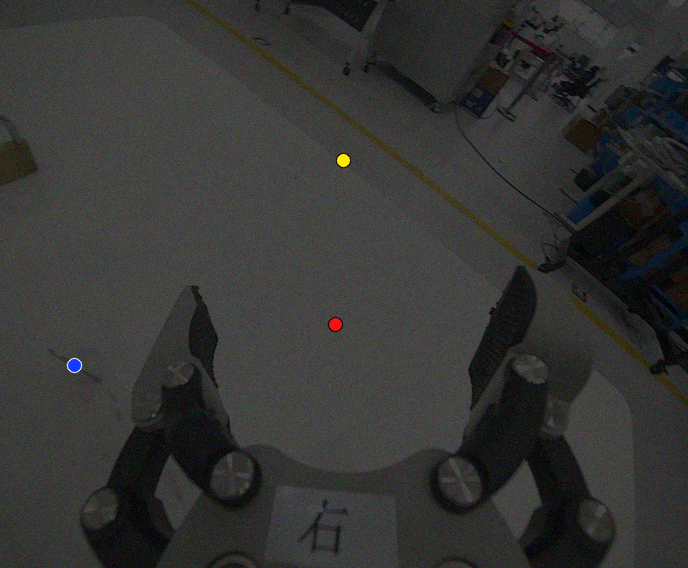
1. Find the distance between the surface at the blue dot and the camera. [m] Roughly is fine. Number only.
0.20
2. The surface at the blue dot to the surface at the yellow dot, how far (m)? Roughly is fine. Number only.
1.82
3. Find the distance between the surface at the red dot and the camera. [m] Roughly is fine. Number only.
0.30
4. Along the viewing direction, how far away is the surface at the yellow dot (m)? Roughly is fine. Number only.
1.83
